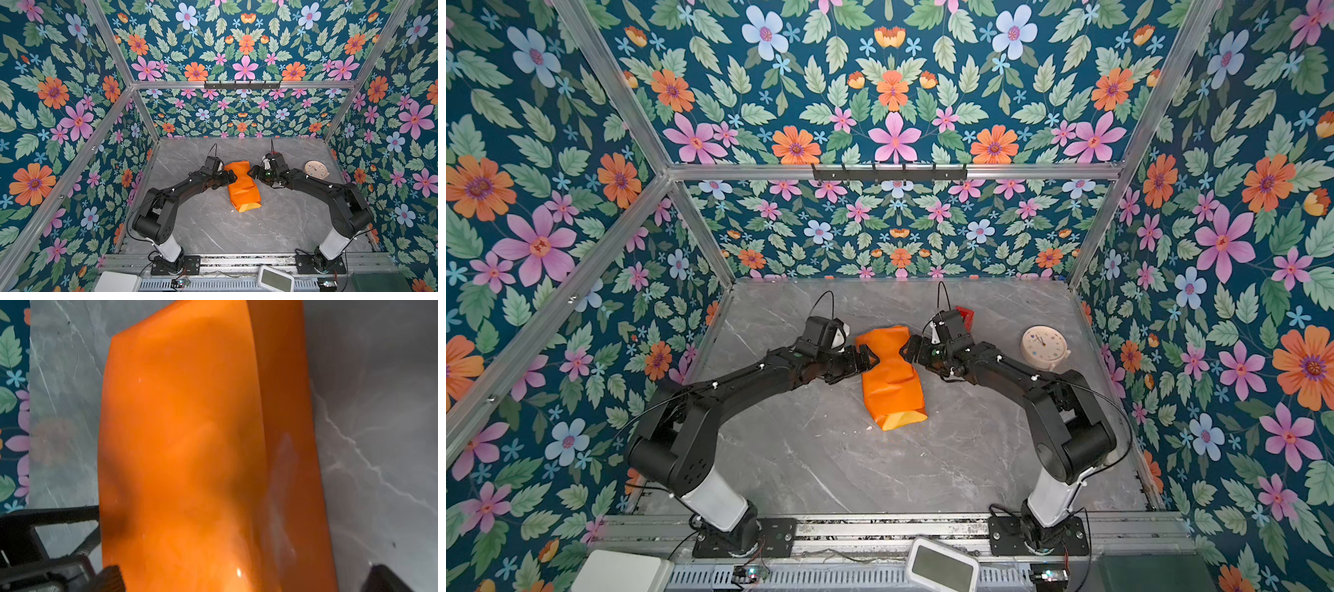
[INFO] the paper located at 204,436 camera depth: 5.1 inches
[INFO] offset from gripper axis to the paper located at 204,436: Left: 0.6 inches, then up: 0.9 inches
